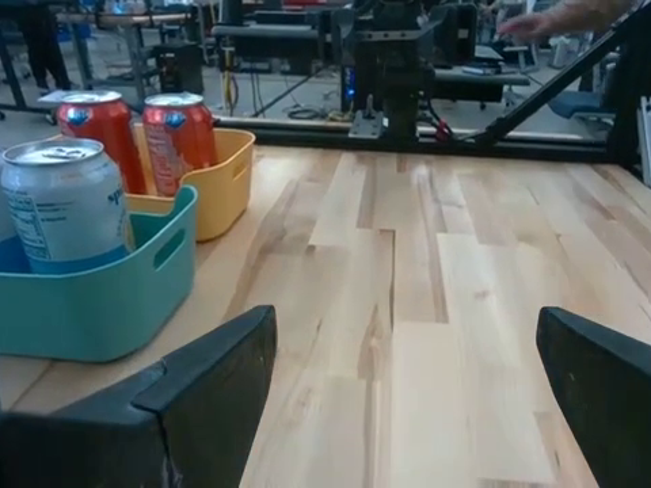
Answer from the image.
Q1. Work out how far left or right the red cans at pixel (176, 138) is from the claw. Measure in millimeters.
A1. Measured sideways from the fingers, the position of the red cans at pixel (176, 138) is 197 mm left.

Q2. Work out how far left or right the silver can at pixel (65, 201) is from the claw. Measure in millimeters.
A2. Measured sideways from the fingers, the position of the silver can at pixel (65, 201) is 194 mm left.

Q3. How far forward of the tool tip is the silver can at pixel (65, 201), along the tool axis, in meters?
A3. The approach depth from the fingertips to the silver can at pixel (65, 201) is about 0.159 m.

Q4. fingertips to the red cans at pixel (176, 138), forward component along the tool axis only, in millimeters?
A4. The forward distance from the fingertips along the tool axis to the red cans at pixel (176, 138) is 333 mm.

